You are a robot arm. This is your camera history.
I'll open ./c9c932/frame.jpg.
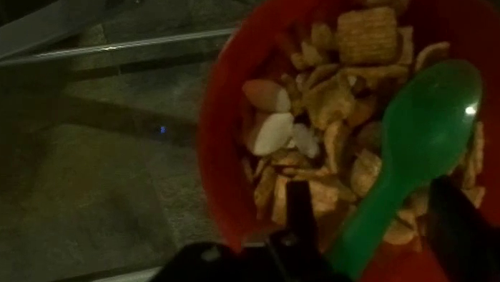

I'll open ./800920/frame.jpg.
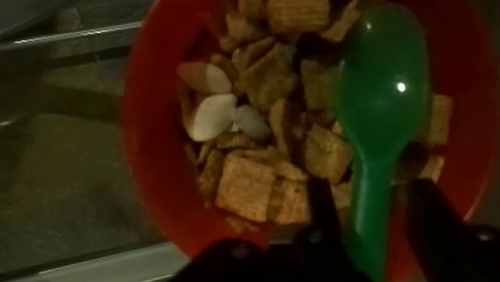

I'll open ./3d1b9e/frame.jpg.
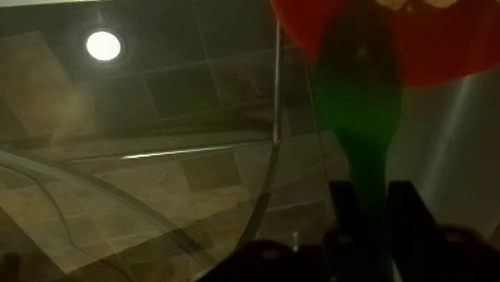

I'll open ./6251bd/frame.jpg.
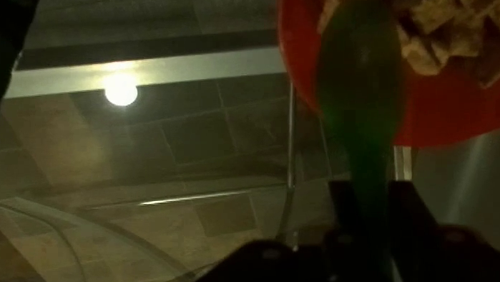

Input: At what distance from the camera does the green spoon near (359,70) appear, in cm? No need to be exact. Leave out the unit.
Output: 17
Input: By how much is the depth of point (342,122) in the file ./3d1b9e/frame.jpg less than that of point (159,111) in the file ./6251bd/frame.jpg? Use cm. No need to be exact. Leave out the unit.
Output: 111
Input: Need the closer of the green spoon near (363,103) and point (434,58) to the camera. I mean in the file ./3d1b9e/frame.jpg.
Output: green spoon near (363,103)
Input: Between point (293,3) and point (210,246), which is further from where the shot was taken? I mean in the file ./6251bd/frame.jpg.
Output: point (210,246)
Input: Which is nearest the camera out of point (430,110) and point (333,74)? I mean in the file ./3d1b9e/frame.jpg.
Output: point (333,74)
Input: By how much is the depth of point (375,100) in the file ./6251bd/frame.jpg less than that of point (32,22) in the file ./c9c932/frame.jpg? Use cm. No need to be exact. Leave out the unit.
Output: 53
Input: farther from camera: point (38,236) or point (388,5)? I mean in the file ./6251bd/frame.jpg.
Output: point (38,236)
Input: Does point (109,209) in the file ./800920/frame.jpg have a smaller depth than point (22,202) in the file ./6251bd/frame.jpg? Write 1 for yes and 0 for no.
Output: 1
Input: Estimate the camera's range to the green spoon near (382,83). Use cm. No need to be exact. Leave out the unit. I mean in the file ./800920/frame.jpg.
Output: 16
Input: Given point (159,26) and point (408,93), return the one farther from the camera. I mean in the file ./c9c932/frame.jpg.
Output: point (159,26)
